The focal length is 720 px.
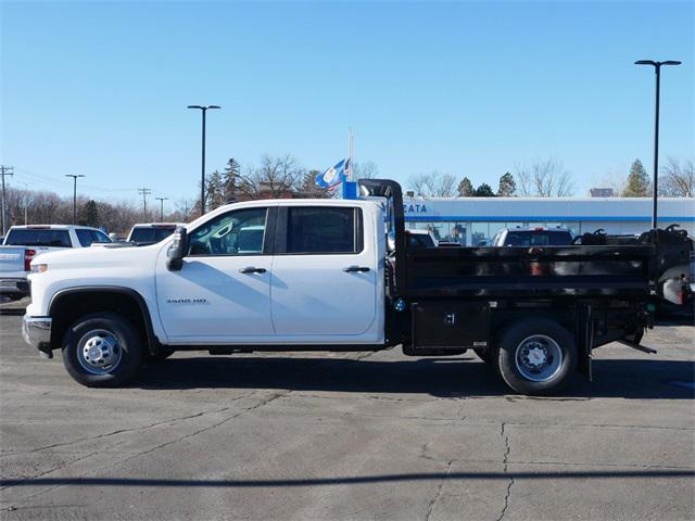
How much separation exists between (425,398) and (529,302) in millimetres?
1560

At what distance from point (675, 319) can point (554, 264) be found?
9.12 meters

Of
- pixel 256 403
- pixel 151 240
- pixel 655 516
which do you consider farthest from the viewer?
pixel 151 240

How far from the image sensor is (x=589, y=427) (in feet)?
21.8

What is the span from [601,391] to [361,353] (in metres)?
3.66

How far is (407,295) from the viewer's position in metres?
7.66

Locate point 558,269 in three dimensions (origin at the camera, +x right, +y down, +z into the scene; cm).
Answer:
(229, 10, 777)

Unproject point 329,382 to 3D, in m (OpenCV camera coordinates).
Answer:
(-0.21, 1.46, 8.56)

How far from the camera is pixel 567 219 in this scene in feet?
142

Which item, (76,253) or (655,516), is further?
(76,253)

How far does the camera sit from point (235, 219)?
7.88 meters

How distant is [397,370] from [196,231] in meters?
3.28

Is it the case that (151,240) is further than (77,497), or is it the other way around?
(151,240)

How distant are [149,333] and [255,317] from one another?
3.91 feet

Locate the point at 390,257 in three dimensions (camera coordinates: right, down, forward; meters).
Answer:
(0.47, -0.03, 7.92)

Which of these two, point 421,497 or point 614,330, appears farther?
point 614,330

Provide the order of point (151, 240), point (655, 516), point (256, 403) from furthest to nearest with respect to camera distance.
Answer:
1. point (151, 240)
2. point (256, 403)
3. point (655, 516)

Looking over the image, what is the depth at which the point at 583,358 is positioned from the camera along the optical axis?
779 cm

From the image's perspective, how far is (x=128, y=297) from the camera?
7.88 meters

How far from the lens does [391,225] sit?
26.8 ft

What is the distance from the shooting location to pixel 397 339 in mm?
7922

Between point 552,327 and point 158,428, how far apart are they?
165 inches

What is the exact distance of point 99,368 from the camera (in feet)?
26.1
